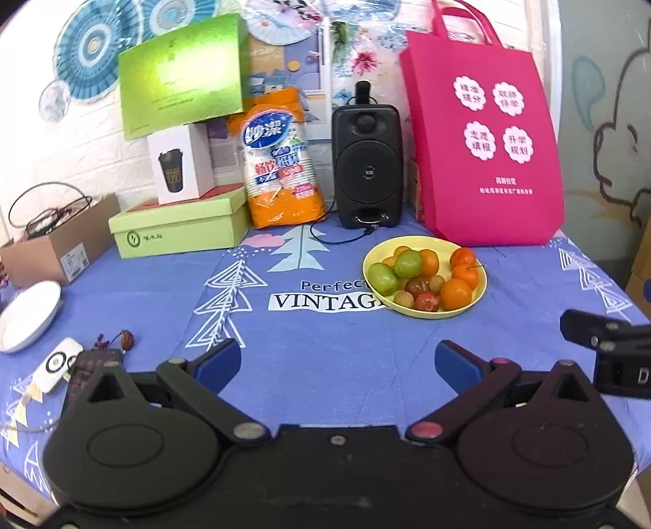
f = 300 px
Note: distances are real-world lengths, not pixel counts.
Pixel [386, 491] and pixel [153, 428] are 5.0 cm apart.
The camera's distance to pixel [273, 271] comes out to 47.5 cm.
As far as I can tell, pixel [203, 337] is 34.9 cm from the camera.
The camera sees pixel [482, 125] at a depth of 46.4 cm.
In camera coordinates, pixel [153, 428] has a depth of 5.2 cm.
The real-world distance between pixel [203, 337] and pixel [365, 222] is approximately 35.9 cm.
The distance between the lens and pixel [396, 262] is 40.1 cm.
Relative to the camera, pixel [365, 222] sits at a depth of 57.1 cm.
